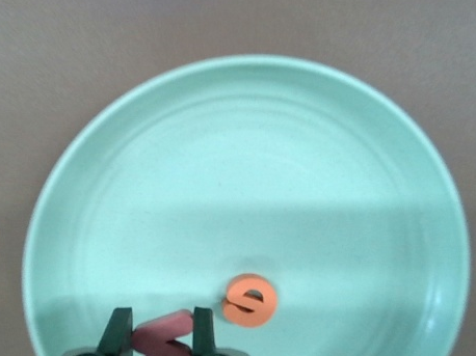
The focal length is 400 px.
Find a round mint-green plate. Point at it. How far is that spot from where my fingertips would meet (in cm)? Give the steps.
Where the fingertips would meet: pixel (164, 334), depth ≈ 16.4 cm
Round mint-green plate: pixel (269, 166), depth ≈ 19.2 cm
Forward = object depth - fingertip depth = 19.2 - 16.4 = 2.8 cm
Right of the fingertips ≈ 4.8 cm
Down from the fingertips ≈ -7.0 cm
Distance = √(forward² + right² + down²) = √(2.8² + 4.8² + (-7.0)²) = 8.9 cm
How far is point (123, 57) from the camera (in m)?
0.188
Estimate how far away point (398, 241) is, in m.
0.196
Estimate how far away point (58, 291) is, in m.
0.185
